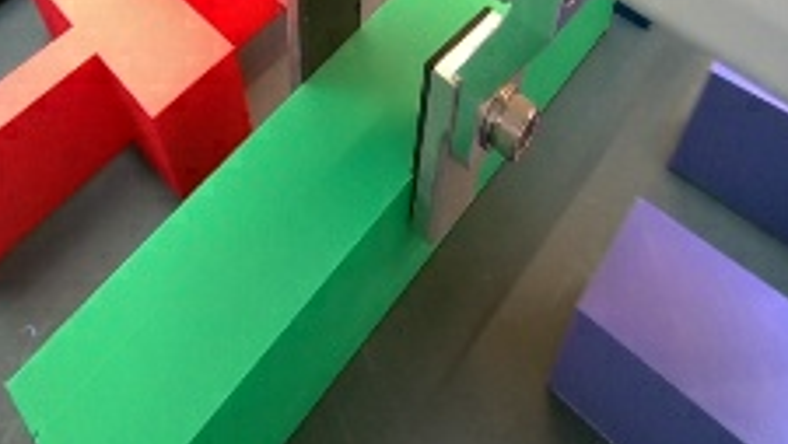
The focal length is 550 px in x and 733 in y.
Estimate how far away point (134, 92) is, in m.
0.160
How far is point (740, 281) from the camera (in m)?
0.119
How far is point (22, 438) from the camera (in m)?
0.148
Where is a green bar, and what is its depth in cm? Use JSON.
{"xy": [155, 407], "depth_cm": 10.5}
